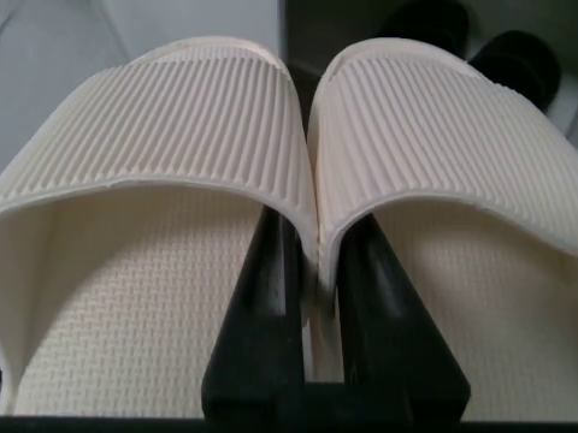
Looking through the camera, the point at 452,33 is about 503 mm away.
The point at 322,57 sits 520 mm from the camera.
From where the picture was taken, the point at 296,52 is about 515 mm away.
